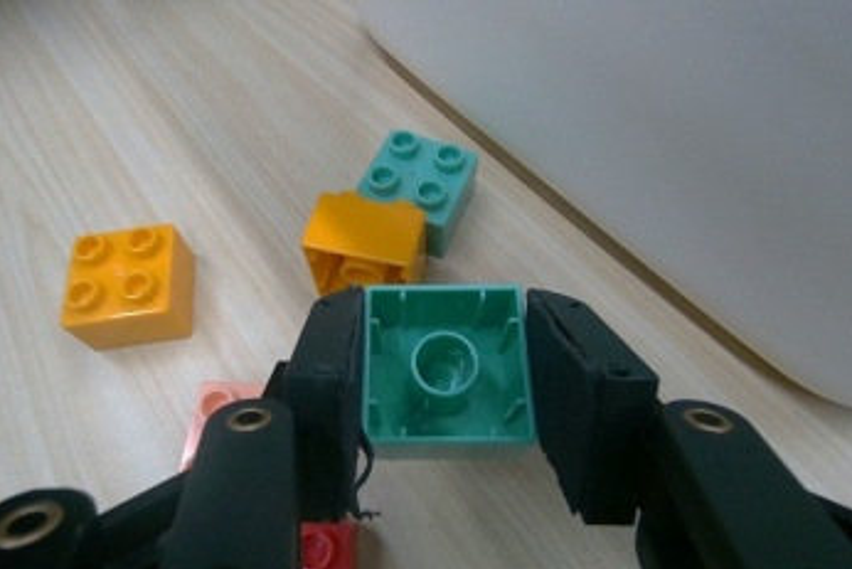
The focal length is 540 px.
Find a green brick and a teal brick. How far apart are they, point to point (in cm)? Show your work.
Green brick: pixel (446, 370), depth ~ 11.3 cm
Teal brick: pixel (422, 176), depth ~ 17.0 cm
Offset across the image ~ 5.4 cm
Depth offset = 17.0 - 11.3 = 5.7 cm
Straight-line distance = sqrt(offset across the image**2 + depth offset**2) = sqrt(5.4**2 + 5.7**2) = 7.9 cm
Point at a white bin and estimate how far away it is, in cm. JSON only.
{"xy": [666, 136], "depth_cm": 12.6}
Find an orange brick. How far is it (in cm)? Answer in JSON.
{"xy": [363, 242], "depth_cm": 14.5}
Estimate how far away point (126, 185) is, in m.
0.200
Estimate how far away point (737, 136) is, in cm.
11.2
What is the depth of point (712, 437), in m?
0.065
